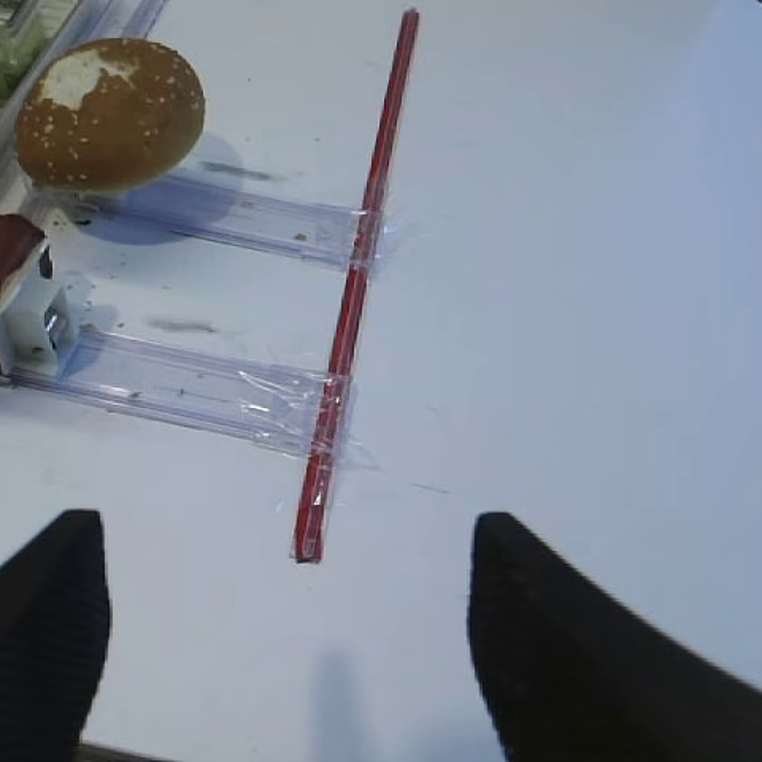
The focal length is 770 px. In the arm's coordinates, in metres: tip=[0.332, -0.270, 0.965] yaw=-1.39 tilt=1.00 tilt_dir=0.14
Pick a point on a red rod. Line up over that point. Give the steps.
Red rod: pixel (308, 538)
Going straight down, the gripper lands at: (252, 753)
Gap right in the image: about 0.020 m
Gap up in the image: about 0.075 m
Image right, in the arm's axes = (cos(yaw), sin(yaw)) = (cos(-1.39), sin(-1.39)) = (0.180, -0.984)
Image up, in the arm's axes = (-sin(yaw), cos(yaw)) = (0.984, 0.180)
Move = gap right * image right + gap up * image up = 0.020 * (0.180, -0.984) + 0.075 * (0.984, 0.180) = (0.077, -0.006) m
Goal = tip + move = (0.332, -0.270) + (0.077, -0.006) = (0.409, -0.276) m
Length of the move = sqrt(0.077^2 + (-0.006)^2) = 0.077 m
Lined up already (within 0.02 m)? 0.077 >= 0.02, so no
